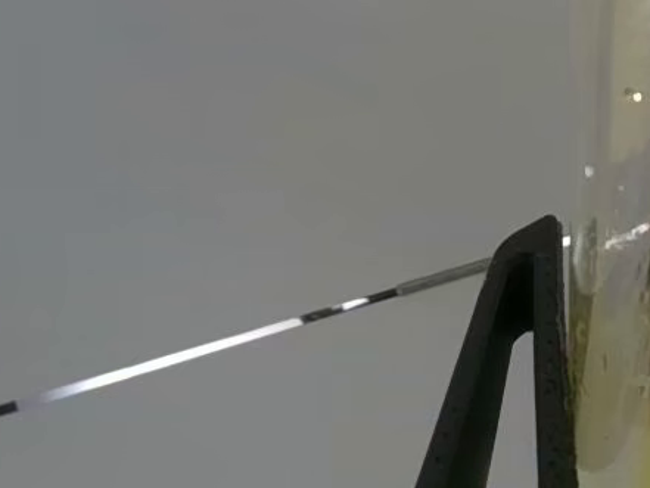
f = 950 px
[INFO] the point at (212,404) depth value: 15.3 inches.
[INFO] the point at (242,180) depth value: 15.3 inches.
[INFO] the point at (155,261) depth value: 15.3 inches.
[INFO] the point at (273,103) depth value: 15.3 inches.
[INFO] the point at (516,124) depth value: 15.3 inches.
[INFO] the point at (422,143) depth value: 15.3 inches.
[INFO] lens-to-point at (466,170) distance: 15.3 inches.
